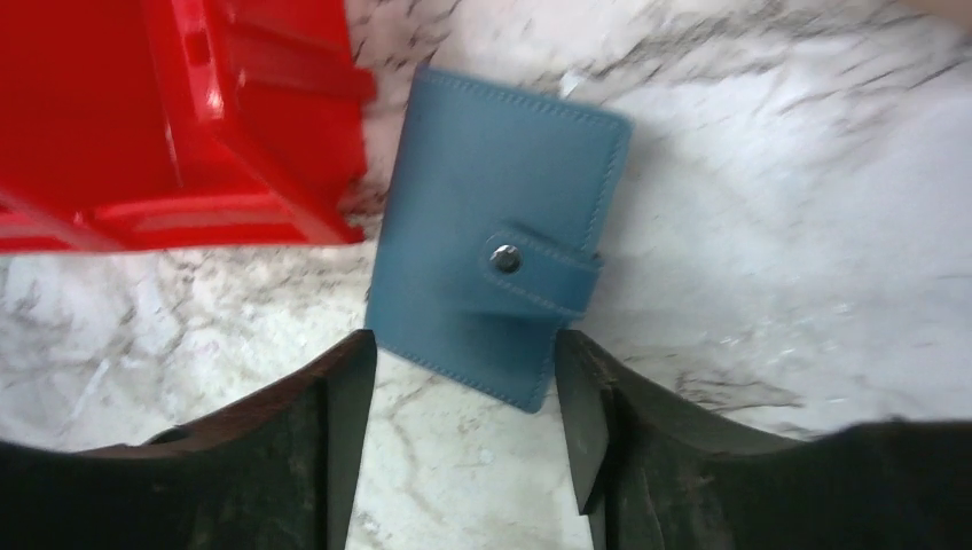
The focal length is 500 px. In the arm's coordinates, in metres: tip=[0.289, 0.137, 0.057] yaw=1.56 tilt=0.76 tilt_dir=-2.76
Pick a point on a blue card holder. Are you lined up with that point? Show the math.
Blue card holder: pixel (511, 154)
Spot straight below the gripper: (487, 323)
Offset right in the image ≈ 0.009 m
Offset up in the image ≈ 0.055 m
Image right, in the arm's axes = (cos(yaw), sin(yaw)) = (cos(1.56), sin(1.56)) = (0.011, 1.000)
Image up, in the arm's axes = (-sin(yaw), cos(yaw)) = (-1.000, 0.011)
Move = offset right · image right + offset up · image up = 0.009 · (0.011, 1.000) + 0.055 · (-1.000, 0.011) = (-0.055, 0.010) m
New position = tip + move = (0.289, 0.137) + (-0.055, 0.010) = (0.234, 0.147) m
Length of the move = √((-0.055)² + 0.010²) = 0.056 m
Lined up (within 0.02 m)? 0.056 ≥ 0.02, so no
